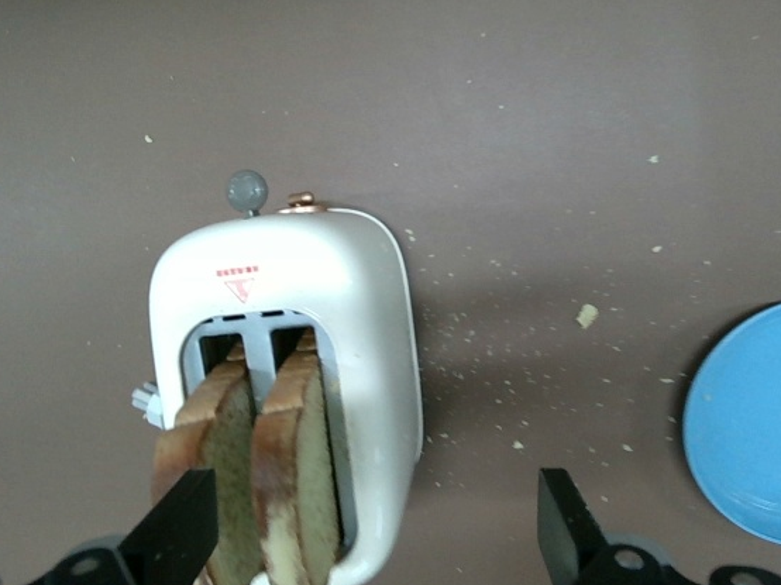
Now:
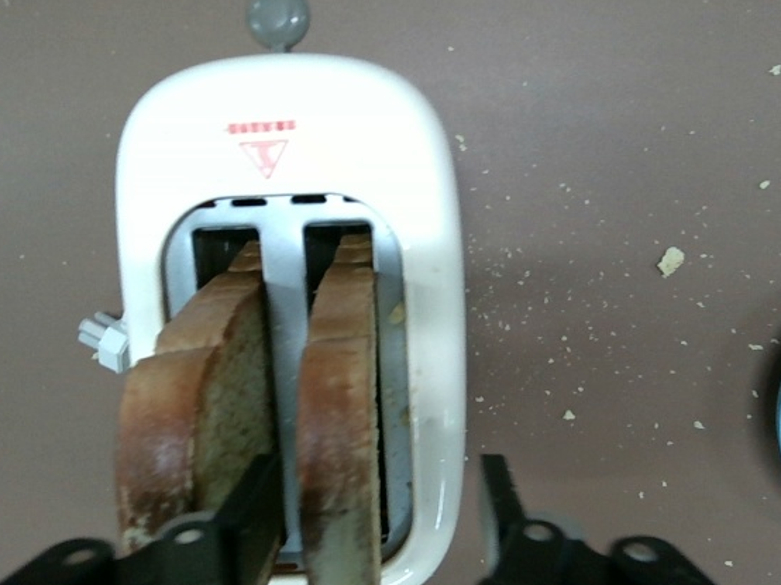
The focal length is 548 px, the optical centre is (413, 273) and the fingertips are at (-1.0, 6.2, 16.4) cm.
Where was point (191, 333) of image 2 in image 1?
[195, 411]
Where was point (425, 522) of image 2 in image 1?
[366, 530]
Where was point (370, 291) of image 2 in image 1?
[311, 373]
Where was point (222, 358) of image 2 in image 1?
[214, 426]
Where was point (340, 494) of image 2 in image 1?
[276, 505]
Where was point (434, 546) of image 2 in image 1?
[378, 548]
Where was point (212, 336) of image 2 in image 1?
[208, 412]
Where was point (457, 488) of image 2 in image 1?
[396, 506]
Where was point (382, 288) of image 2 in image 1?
[325, 368]
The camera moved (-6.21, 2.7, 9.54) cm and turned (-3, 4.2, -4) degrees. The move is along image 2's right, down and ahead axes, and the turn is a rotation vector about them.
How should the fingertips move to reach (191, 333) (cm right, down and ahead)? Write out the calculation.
In image 1: (195, 411)
Lens distortion: small
Corrected for the turn = (195, 411) rotated by (3, -4.2, 4) degrees = (141, 368)
Parallax in x = 141 - 191 = -50 px
Pixels from centre = 141 - 413 = -272 px
Depth = (focal length * move right - pixels from centre * move ahead) / parallax = (548 * (-6.21) - (-272) * 9.54) / (-50) = (-3403.08 - (-2594.88)) / (-50) = -808.2 / (-50) = 16.2 cm
Right of the camera = (x - centre x) * depth / focal length = (191 - 413) * 16.2 / 548 = -6.6 cm
Down from the camera = (y - centre y) * depth / focal length = (333 - 273) * 16.2 / 548 = 1.8 cm
From the fingertips = (right, down, depth) - fingertips = (-6.6, 1.8, 16.2) - (-1.0, 6.2, 16.4) = (-5.6, -4.4, -0.2) cm
Between the fingers? no
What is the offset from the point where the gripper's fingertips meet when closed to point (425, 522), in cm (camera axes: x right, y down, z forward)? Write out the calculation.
In image 1: (366, 530)
Lens distortion: small
Corrected for the turn = (366, 530) rotated by (3, -4.2, 4) degrees = (310, 493)
Parallax in x = 310 - 425 = -115 px
Pixels from centre = 310 - 413 = -103 px
Depth = (focal length * move right - pixels from centre * move ahead) / parallax = (548 * (-6.21) - (-103) * 9.54) / (-115) = (-3403.08 - (-982.62)) / (-115) = -2420.46 / (-115) = 21.0 cm
Right of the camera = (x - centre x) * depth / focal length = (425 - 413) * 21.0 / 548 = 0.5 cm
Down from the camera = (y - centre y) * depth / focal length = (522 - 273) * 21.0 / 548 = 9.5 cm
From the fingertips = (right, down, depth) - fingertips = (0.5, 9.5, 21.0) - (-1.0, 6.2, 16.4) = (1.5, 3.3, 4.6) cm
Between the fingers? no
